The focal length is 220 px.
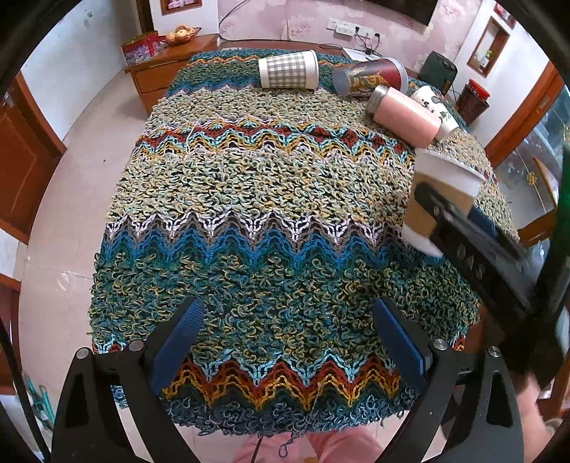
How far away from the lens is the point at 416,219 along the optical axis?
0.157 meters

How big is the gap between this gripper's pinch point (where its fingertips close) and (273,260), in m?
0.065

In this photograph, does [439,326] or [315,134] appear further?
[315,134]

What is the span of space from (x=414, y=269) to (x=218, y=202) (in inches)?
8.39

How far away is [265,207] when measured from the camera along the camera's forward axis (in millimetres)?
209

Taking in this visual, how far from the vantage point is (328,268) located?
0.193 m

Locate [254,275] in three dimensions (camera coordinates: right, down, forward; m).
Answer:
(-0.026, 0.032, 0.184)

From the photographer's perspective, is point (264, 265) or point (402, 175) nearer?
point (264, 265)

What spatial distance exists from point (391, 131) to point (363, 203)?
148mm

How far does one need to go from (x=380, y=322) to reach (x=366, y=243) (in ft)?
0.381

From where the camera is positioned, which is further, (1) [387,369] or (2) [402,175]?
(2) [402,175]

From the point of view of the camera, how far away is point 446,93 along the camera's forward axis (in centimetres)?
101.2

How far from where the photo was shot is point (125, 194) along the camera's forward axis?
0.668ft

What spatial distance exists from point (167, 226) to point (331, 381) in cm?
21.1

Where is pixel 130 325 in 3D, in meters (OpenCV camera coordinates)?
(-0.146, 0.082, 0.156)

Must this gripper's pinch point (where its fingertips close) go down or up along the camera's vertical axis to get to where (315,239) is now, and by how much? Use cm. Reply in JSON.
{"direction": "up", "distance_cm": 3.3}

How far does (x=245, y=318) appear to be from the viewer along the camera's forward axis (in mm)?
174

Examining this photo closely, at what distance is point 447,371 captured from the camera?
51mm

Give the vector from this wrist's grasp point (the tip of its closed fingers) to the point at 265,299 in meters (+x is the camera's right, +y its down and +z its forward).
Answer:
(-0.017, 0.017, 0.048)

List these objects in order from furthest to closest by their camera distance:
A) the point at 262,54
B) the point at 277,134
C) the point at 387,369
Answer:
the point at 262,54, the point at 277,134, the point at 387,369

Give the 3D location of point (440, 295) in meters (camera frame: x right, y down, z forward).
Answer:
(0.168, 0.063, 0.190)

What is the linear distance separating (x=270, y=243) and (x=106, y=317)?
188 mm

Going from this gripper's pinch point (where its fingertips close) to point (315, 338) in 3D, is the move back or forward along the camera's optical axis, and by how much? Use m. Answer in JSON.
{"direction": "forward", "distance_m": 0.039}

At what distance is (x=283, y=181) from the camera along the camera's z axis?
0.727 feet

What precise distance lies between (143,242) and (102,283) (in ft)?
0.221

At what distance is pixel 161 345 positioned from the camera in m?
0.071

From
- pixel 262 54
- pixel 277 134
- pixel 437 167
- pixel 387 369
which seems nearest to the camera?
pixel 437 167
